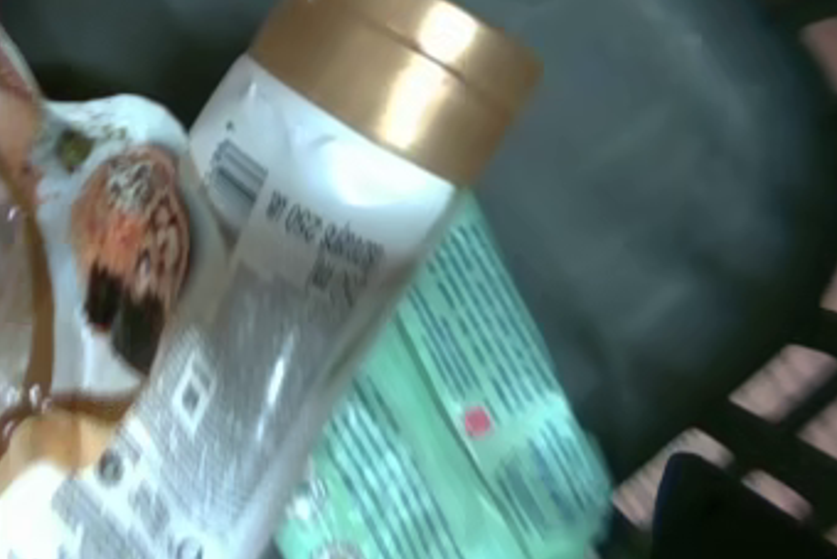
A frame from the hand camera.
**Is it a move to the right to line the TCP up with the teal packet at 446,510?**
Yes.

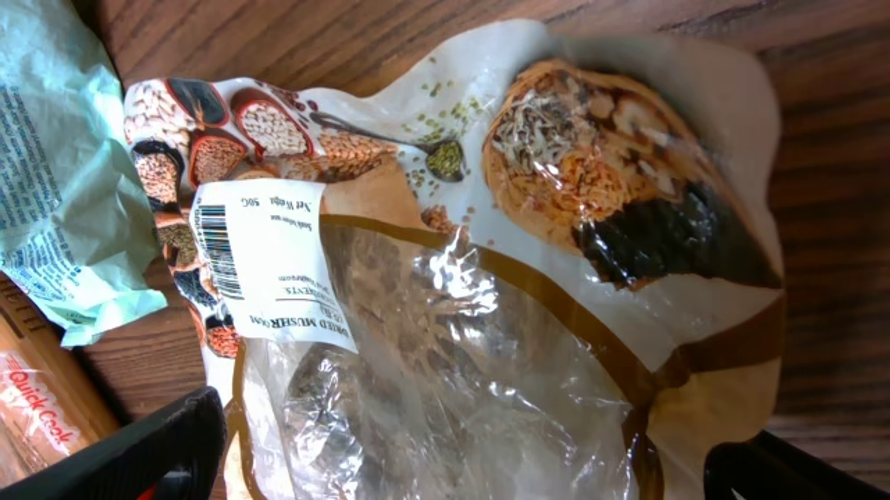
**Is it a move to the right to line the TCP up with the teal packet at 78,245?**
No.

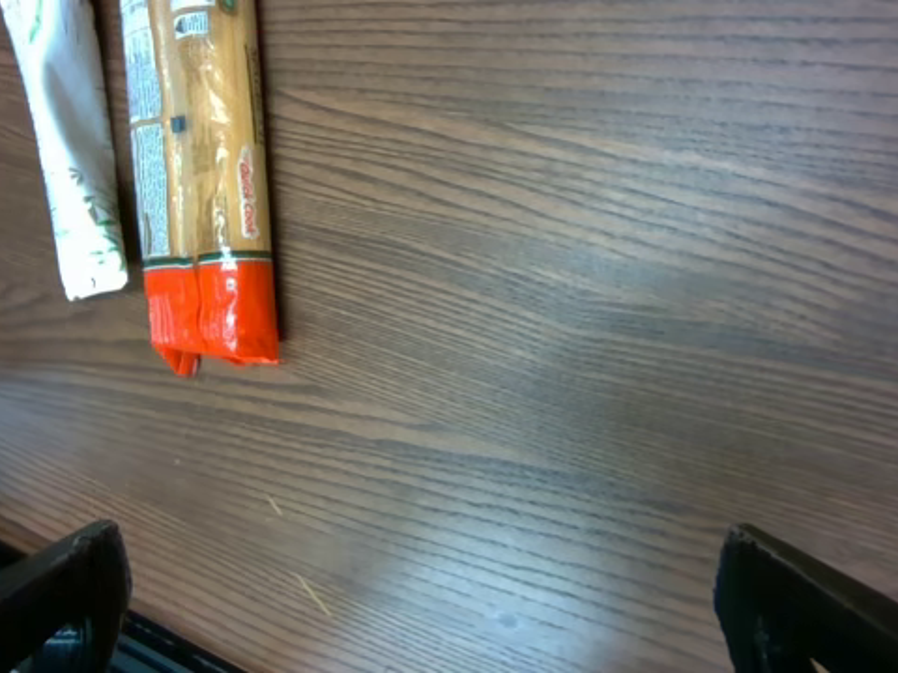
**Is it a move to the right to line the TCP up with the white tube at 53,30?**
No.

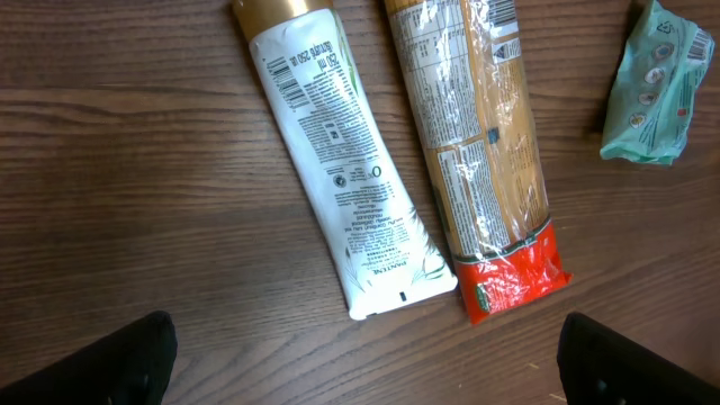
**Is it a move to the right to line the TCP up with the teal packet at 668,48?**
Yes.

